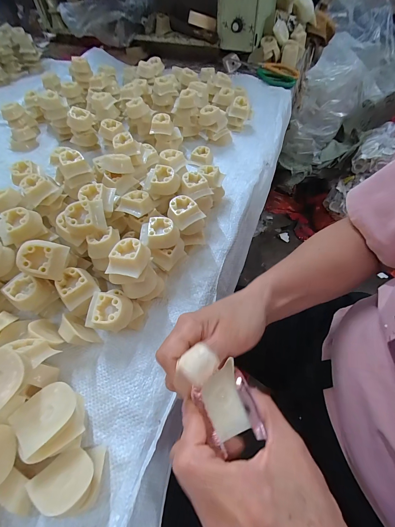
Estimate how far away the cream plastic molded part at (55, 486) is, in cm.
19.1
